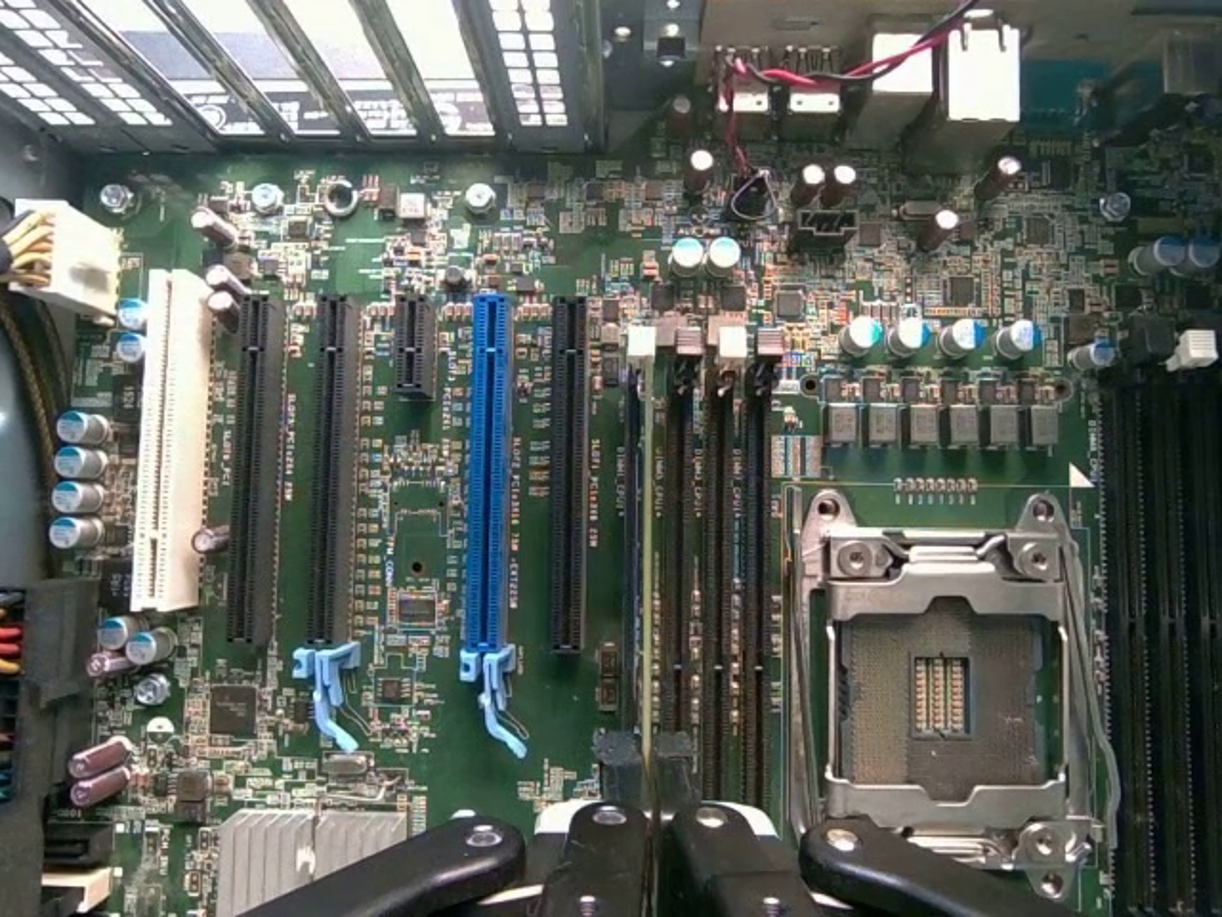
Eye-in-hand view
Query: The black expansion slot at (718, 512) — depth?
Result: The camera is 19.5 cm from the black expansion slot at (718, 512).
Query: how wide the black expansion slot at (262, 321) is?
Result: I'd estimate 1.2 cm.
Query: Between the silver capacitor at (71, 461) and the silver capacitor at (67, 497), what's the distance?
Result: approx 0.9 cm
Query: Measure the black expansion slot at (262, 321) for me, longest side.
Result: About 8.9 cm, I think.
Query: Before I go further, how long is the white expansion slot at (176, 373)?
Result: About 8.5 cm, I think.
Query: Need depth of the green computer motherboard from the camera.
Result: 19.3 cm, roughly.
